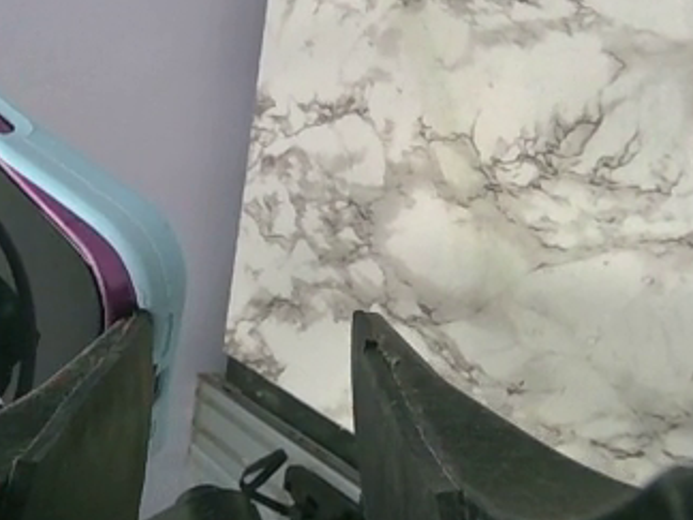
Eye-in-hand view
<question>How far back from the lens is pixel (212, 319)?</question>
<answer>Approximately 803 millimetres.</answer>
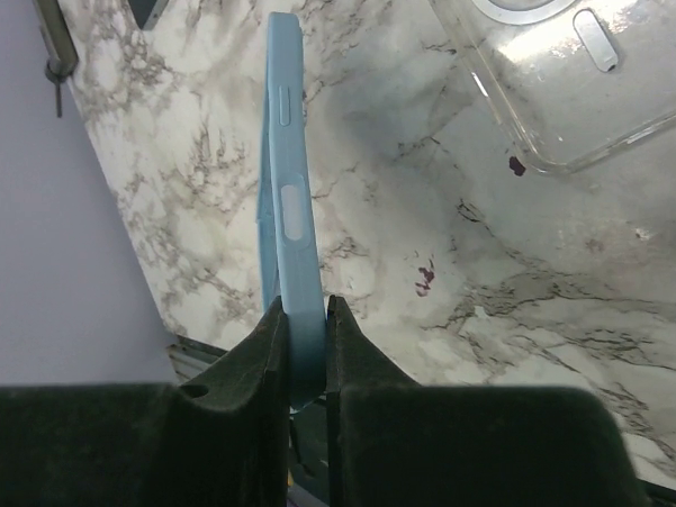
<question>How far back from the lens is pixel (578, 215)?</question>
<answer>Approximately 164 millimetres.</answer>
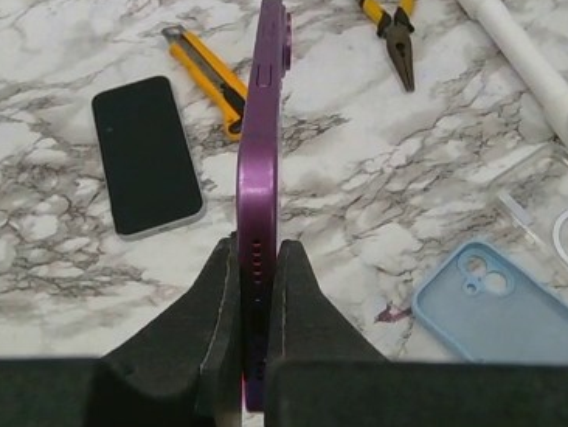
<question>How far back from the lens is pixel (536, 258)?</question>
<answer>Approximately 432 millimetres.</answer>
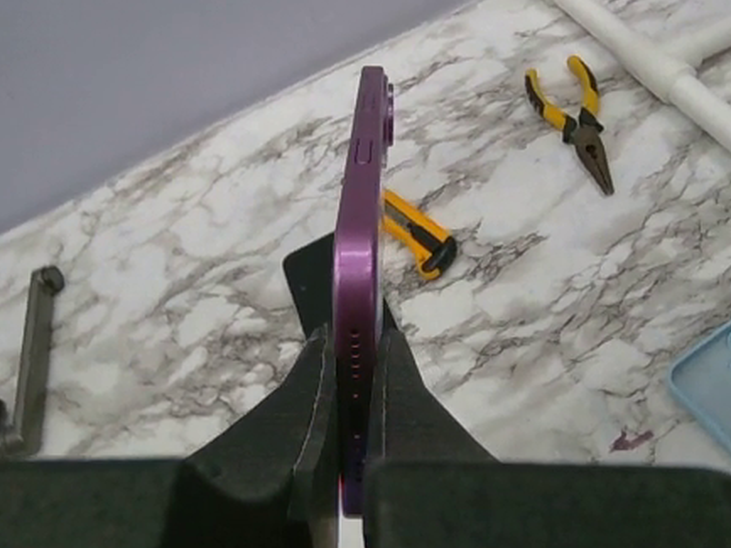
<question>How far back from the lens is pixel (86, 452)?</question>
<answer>Approximately 534 millimetres.</answer>
